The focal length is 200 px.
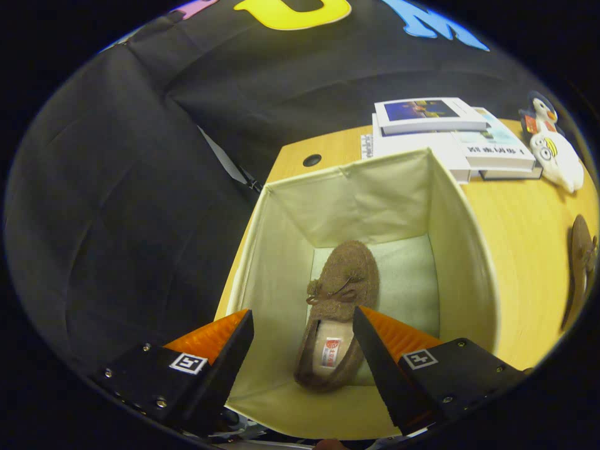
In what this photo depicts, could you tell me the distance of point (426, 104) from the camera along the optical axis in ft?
1.049

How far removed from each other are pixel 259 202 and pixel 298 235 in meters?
0.097

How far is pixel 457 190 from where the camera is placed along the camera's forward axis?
12.2 centimetres

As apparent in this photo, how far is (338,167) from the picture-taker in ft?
0.679

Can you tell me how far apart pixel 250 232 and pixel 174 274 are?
2.072 ft

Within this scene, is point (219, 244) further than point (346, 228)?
Yes

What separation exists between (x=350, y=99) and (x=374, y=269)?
59.8 centimetres

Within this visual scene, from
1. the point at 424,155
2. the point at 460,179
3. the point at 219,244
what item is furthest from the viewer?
the point at 219,244

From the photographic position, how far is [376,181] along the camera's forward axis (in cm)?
21.0

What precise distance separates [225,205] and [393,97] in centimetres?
79.8

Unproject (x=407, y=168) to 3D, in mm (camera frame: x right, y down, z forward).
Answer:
(111, -68, 184)

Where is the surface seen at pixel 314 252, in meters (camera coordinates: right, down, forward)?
(0.025, 0.054, 0.344)

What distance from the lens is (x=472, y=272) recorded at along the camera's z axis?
10.5 centimetres

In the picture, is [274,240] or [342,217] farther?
[342,217]

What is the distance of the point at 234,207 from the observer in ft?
2.867

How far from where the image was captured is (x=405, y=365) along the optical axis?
5.8cm

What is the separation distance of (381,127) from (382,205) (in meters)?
0.230

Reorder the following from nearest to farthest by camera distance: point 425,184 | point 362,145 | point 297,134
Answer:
point 425,184 → point 362,145 → point 297,134

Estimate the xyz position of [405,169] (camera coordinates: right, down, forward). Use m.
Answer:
(0.109, -0.068, 0.185)

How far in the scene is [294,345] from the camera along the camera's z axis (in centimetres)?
22.4

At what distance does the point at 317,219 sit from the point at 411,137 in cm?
26.2

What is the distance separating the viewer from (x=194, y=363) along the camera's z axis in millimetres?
60

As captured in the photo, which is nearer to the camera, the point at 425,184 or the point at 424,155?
the point at 424,155
